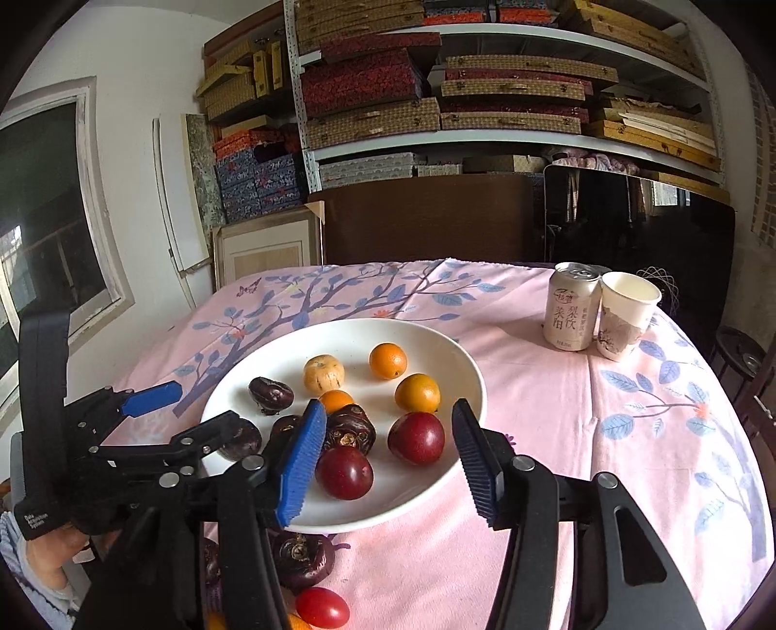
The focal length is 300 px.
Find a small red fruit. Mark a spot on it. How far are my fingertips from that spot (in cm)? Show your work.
Where the fingertips would meet: pixel (392, 412), depth ≈ 12.9 cm
Small red fruit: pixel (416, 436), depth ≈ 19.0 cm
Ahead = object depth - fingertip depth = 19.0 - 12.9 = 6.1 cm
Right of the fingertips ≈ 1.6 cm
Down from the fingertips ≈ 3.4 cm
Straight-line distance = sqrt(ahead^2 + right^2 + down^2) = sqrt(6.1^2 + 1.6^2 + 3.4^2) = 7.2 cm
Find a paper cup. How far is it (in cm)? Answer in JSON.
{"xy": [629, 298], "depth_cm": 22.3}
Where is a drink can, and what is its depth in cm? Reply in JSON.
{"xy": [575, 285], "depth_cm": 26.5}
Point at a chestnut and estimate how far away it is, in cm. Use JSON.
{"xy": [270, 394], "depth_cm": 25.1}
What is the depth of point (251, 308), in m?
0.512
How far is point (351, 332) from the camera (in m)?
0.352
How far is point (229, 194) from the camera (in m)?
1.309
